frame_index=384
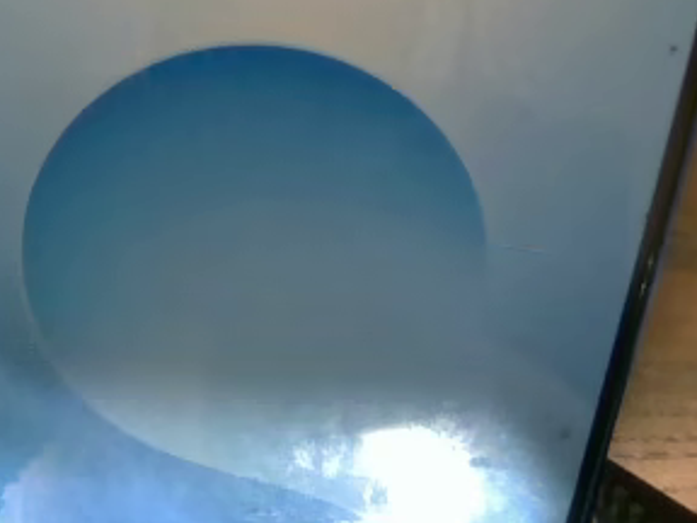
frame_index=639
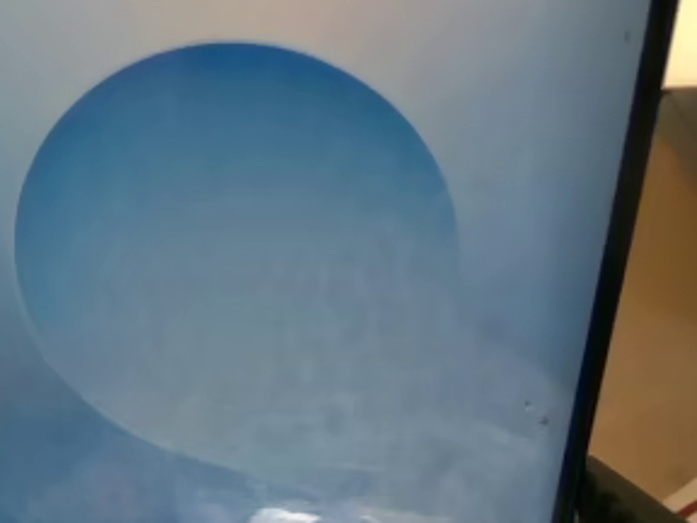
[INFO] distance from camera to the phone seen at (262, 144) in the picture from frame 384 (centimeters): 6.9
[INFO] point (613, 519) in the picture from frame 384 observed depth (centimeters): 8.9
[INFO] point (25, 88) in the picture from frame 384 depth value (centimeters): 6.4
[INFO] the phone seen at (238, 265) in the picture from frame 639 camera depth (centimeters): 7.4
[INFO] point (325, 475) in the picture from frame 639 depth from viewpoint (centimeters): 8.4
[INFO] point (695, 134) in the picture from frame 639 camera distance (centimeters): 93.6
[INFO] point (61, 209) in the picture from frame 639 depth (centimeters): 6.9
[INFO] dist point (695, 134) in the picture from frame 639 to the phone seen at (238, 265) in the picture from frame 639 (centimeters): 96.0
